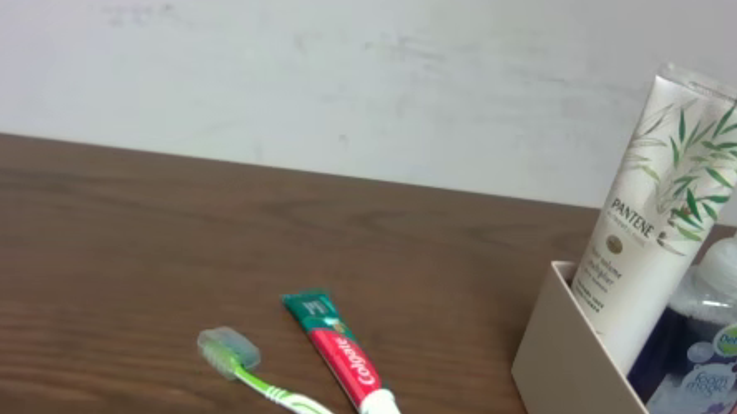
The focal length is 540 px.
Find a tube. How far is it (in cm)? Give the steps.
Pixel: (706, 123)
Opposite edges: (587, 317), (724, 85)
Size in pixels = √((724 - 587)² + (317 - 85)²) = 269 px
Real size ≈ 12.7 cm
Depth = focal length × real size / size in pixels = 540 × 12.7 / 269 = 25.5 cm
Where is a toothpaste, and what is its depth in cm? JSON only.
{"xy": [311, 306], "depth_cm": 37.7}
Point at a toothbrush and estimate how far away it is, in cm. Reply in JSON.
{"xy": [229, 351], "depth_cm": 32.6}
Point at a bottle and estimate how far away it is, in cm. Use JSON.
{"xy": [724, 325], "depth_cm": 29.9}
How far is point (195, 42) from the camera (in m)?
0.517
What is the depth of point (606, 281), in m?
0.280
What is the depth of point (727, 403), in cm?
33.2
